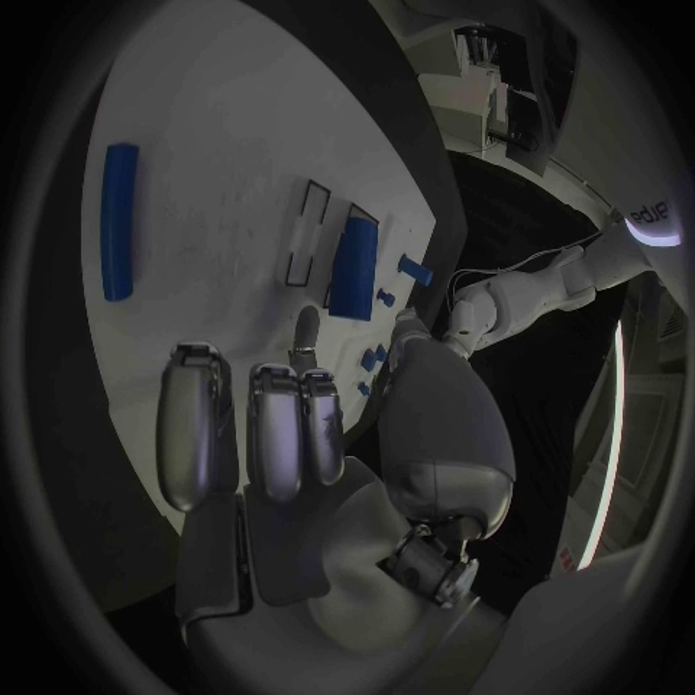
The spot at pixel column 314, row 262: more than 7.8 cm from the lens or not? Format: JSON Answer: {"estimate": true}
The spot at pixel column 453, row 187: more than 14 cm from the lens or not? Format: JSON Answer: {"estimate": true}
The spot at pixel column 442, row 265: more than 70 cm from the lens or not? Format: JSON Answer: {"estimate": false}
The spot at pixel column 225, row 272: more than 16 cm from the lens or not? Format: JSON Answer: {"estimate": false}
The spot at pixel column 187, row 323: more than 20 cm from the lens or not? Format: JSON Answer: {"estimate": false}
